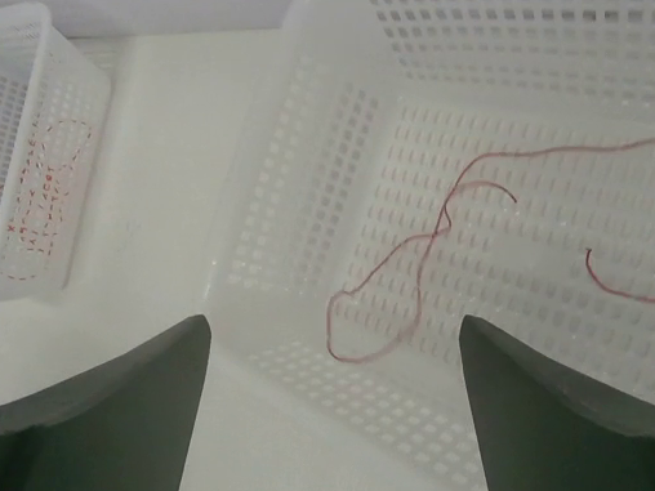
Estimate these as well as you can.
* **the basket at pixel (308, 155) distance from lens:** 36.3 centimetres
* **distance from camera to point (605, 177):** 30.9 centimetres
* **d(point (235, 235), the basket at pixel (308, 155)):** 7.9 centimetres
* **point (500, 214) distance to camera:** 33.9 centimetres
* **far object point (235, 235) vs point (570, 22):** Point (235, 235)
* **real distance point (500, 214) to point (14, 268):** 51.0 centimetres
* **real distance point (156, 318) to point (605, 177):** 43.1 centimetres
* **d(point (571, 279), point (570, 22)):** 14.7 centimetres
